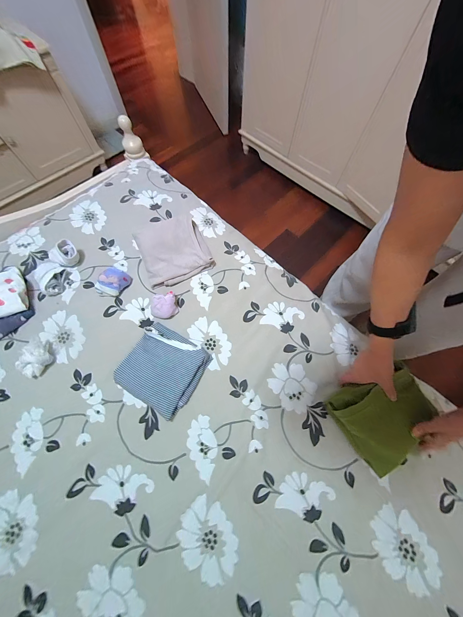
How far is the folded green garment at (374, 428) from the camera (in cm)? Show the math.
Endpoints: (346, 384), (402, 464)
Real span ≈ 21.6 cm
Span in the image = √((402 − 346)² + (464 − 384)²) = 98 px
Focal length ≈ 220 px
Depth = focal length × real span / span in the image = 220 × 21.6 / 98 = 48.5 cm
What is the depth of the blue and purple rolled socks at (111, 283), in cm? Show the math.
Endpoints: (99, 275), (127, 287)
Real span ≈ 8.9 cm
Span in the image = √((127 − 99)² + (287 − 275)²) = 30 px
Depth = focal length × real span / span in the image = 220 × 8.9 / 30 = 65.3 cm
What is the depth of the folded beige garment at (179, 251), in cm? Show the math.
Endpoints: (142, 262), (203, 238)
Real span ≈ 20.1 cm
Span in the image = √((203 − 142)² + (262 − 238)²) = 66 px
Depth = focal length × real span / span in the image = 220 × 20.1 / 66 = 67.0 cm
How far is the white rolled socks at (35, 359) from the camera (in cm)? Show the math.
Endpoints: (50, 342), (21, 373)
Real span ≈ 10.7 cm
Span in the image = √((50 − 21)² + (373 − 342)²) = 42 px
Depth = focal length × real span / span in the image = 220 × 10.7 / 42 = 56.0 cm
